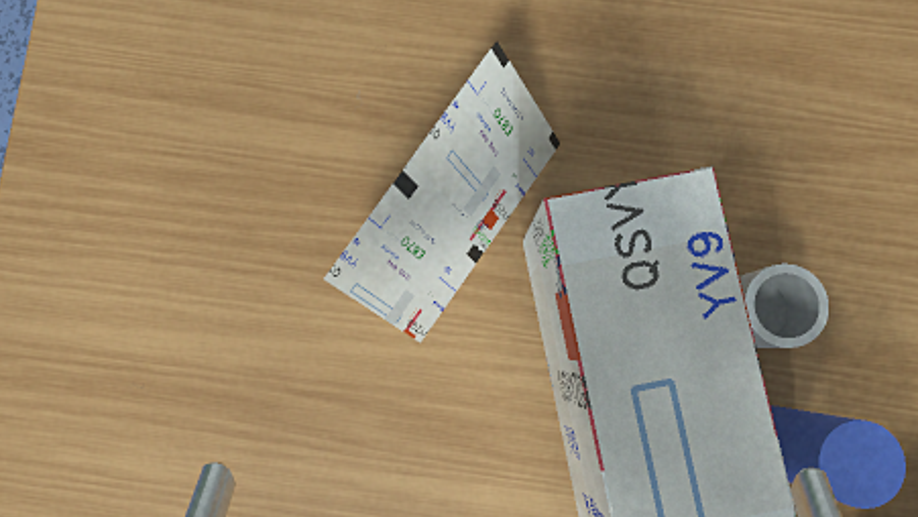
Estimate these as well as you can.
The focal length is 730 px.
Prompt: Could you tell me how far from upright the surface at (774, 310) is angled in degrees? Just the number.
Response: 89

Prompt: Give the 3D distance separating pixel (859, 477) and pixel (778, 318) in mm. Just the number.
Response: 83

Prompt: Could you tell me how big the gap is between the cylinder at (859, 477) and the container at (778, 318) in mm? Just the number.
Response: 23

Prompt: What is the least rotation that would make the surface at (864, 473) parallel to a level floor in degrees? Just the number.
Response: 0

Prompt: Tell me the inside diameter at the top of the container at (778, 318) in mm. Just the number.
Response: 24

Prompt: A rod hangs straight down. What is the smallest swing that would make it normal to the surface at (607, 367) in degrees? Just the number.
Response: 0

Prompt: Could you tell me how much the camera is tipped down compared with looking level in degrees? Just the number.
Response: 82

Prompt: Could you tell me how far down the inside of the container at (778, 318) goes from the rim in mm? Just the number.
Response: 26

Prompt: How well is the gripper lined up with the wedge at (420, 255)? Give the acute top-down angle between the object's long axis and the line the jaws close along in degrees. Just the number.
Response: 55

